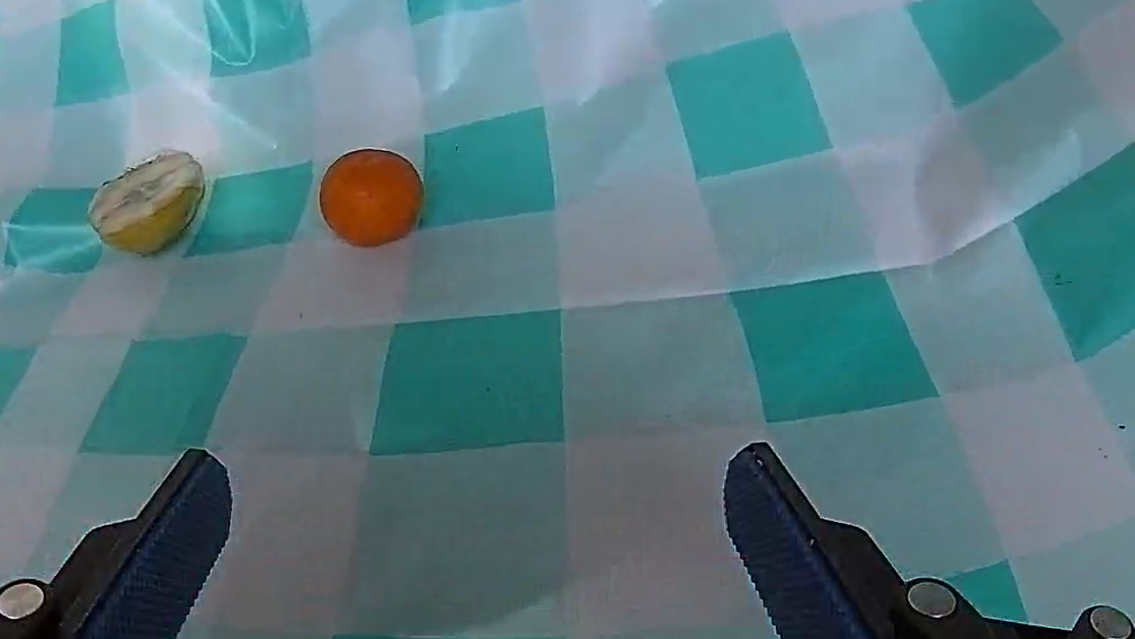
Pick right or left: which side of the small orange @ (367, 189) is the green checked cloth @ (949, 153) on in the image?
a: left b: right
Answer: b
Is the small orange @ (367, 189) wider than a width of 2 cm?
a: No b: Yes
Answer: b
